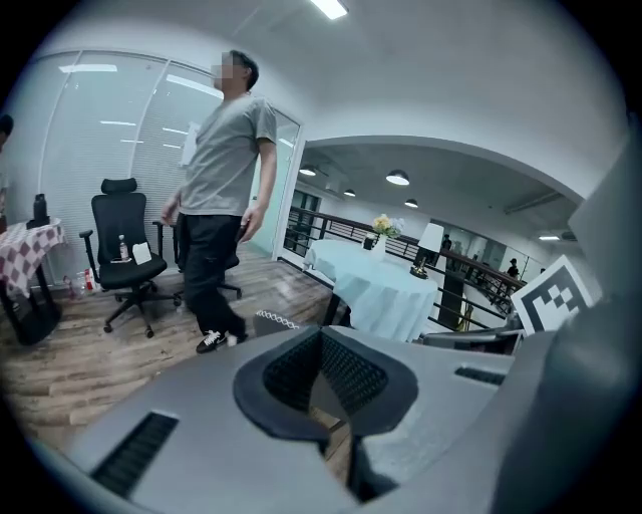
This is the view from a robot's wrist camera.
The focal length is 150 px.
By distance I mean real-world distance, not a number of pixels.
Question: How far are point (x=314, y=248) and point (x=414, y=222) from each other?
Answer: ~19.4 ft

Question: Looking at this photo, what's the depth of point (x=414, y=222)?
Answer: ~17.7 ft

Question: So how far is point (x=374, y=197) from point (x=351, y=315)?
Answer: ~20.2 ft

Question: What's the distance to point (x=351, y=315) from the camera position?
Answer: ~2.4 ft

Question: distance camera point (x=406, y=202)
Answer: ~17.1 ft

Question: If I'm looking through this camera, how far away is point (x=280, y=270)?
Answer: ~7.5 ft

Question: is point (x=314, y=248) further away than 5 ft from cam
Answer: no

